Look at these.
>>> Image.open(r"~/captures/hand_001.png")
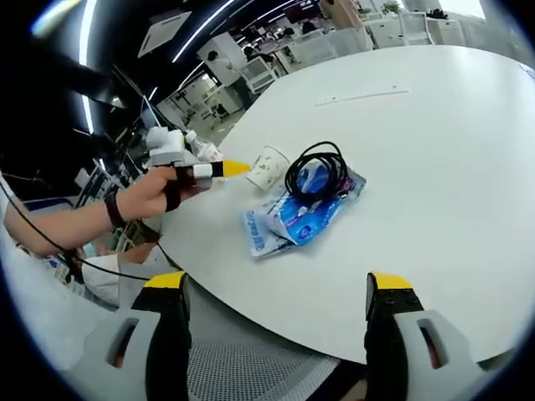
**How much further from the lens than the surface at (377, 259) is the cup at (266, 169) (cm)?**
16.5 centimetres

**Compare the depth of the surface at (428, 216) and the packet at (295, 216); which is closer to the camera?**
The surface at (428, 216)

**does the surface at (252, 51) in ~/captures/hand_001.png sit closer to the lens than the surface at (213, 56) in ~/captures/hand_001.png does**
Yes

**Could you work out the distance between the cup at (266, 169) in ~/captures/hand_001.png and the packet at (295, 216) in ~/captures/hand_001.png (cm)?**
12.3 centimetres

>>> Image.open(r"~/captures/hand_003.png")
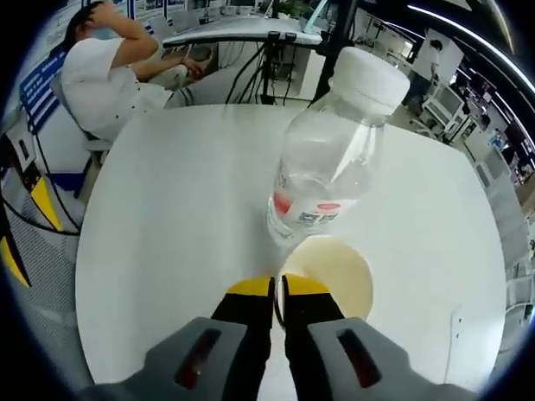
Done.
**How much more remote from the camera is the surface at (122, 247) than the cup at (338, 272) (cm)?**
4.7 centimetres

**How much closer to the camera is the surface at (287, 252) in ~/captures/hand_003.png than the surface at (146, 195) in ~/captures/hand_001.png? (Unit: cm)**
7.4 centimetres

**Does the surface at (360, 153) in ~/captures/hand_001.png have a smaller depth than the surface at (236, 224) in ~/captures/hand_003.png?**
No

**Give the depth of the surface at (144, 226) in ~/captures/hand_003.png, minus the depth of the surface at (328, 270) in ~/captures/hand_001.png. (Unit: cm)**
-4.4 centimetres

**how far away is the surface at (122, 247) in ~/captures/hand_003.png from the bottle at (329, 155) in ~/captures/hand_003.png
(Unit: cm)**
22.7 centimetres

